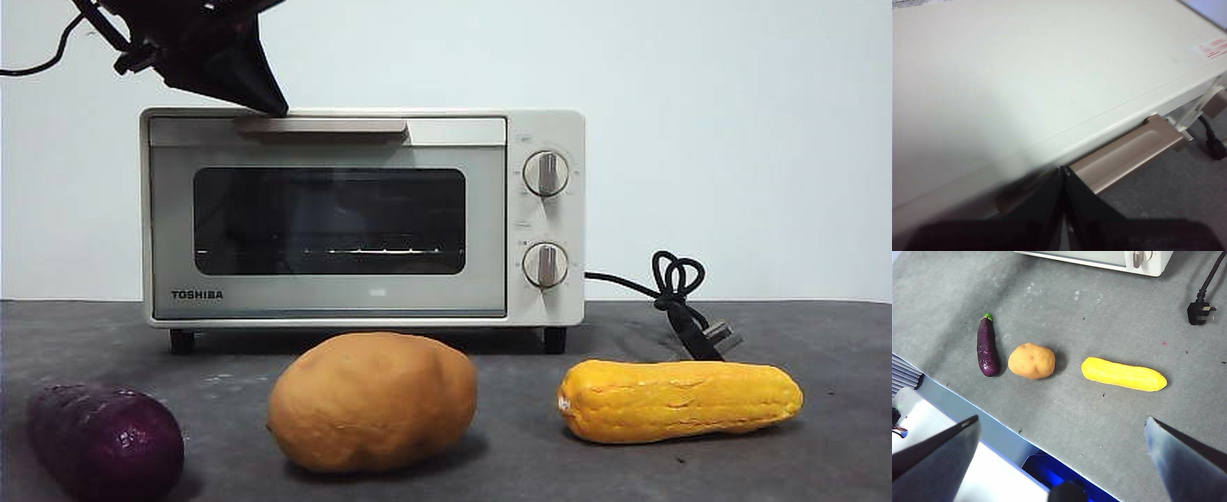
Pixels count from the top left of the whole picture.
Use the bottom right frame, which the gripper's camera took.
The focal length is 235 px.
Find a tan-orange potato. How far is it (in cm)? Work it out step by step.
Position in the image: (1031, 360)
Opposite edges: (1010, 354), (1054, 368)
Size in pixels = √((1054 - 1010)² + (368 - 354)²) = 46 px
Actual size ≈ 8.5 cm
Depth = focal length × actual size / size in pixels = 235 × 8.5 / 46 = 43.4 cm
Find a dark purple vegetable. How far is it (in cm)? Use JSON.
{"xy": [987, 346], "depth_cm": 47.9}
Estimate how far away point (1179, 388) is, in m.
0.361
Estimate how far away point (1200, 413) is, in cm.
34.0
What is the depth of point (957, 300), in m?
0.617
